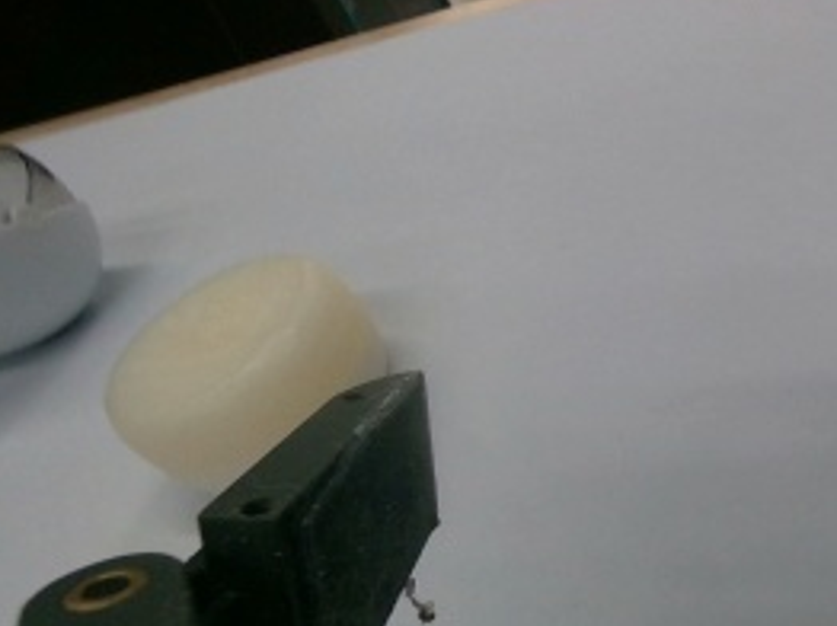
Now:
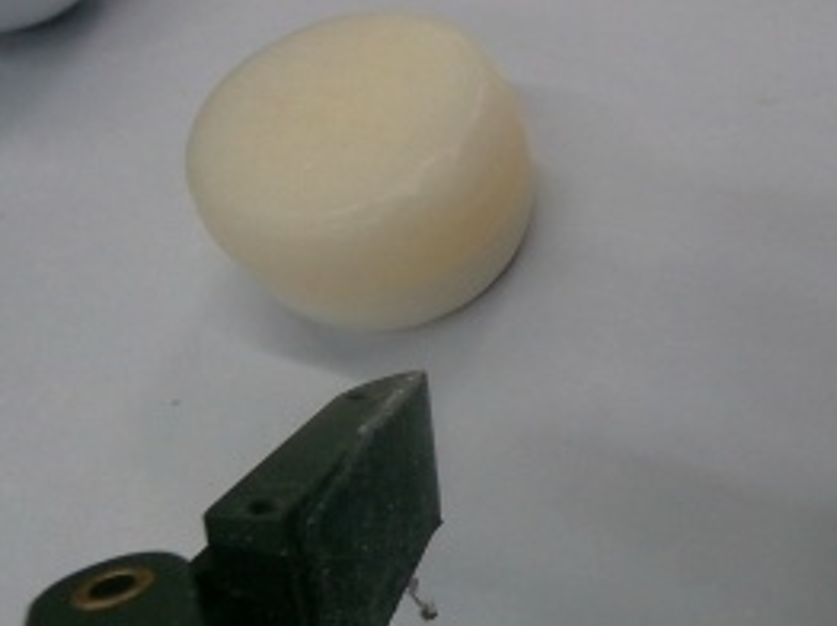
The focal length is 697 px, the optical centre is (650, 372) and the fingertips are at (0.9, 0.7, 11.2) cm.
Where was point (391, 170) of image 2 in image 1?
[245, 355]
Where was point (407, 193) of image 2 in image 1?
[256, 367]
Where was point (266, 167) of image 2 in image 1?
[158, 379]
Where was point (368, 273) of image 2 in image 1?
[237, 435]
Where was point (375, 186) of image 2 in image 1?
[234, 369]
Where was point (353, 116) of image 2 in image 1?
[220, 328]
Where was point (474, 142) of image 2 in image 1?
[310, 320]
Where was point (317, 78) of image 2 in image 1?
[198, 311]
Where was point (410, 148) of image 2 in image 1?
[260, 336]
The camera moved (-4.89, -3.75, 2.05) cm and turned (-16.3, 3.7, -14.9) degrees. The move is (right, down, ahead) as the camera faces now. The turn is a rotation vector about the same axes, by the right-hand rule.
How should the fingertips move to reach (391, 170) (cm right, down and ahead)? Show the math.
In image 1: (245, 355)
Lens distortion: small
Corrected for the turn = (245, 355) rotated by (16.3, -3.7, 14.9) degrees = (197, 21)
Disparity in x = 197 - 391 = -194 px
Pixels from centre = 197 - 650 = -453 px
Depth = (focal length × move right - pixels from centre × move ahead) / disparity = (697 × (-4.89) - (-453) × 2.05) / (-194) = (-3408.33 - (-928.65)) / (-194) = -2479.68 / (-194) = 12.8 cm
Right of the camera = (x - centre x) × depth / focal length = (391 - 650) × 12.8 / 697 = -4.8 cm
Down from the camera = (y - centre y) × depth / focal length = (170 - 372) × 12.8 / 697 = -3.7 cm
Offset = (right, down, depth) - fingertips = (-4.8, -3.7, 12.8) - (0.9, 0.7, 11.2) = (-5.7, -4.4, 1.6) cm
Is that point where the fingertips would close? no
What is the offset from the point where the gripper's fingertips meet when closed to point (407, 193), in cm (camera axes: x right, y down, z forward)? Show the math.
In image 1: (256, 367)
Lens distortion: small
Corrected for the turn = (256, 367) rotated by (16.3, -3.7, 14.9) degrees = (209, 39)
Disparity in x = 209 - 407 = -198 px
Pixels from centre = 209 - 650 = -441 px
Depth = (focal length × move right - pixels from centre × move ahead) / disparity = (697 × (-4.89) - (-441) × 2.05) / (-198) = (-3408.33 - (-904.05)) / (-198) = -2504.28 / (-198) = 12.6 cm
Right of the camera = (x - centre x) × depth / focal length = (407 - 650) × 12.6 / 697 = -4.4 cm
Down from the camera = (y - centre y) × depth / focal length = (193 - 372) × 12.6 / 697 = -3.2 cm
Offset = (right, down, depth) - fingertips = (-4.4, -3.2, 12.6) - (0.9, 0.7, 11.2) = (-5.3, -3.9, 1.4) cm
Is that point where the fingertips would close? no
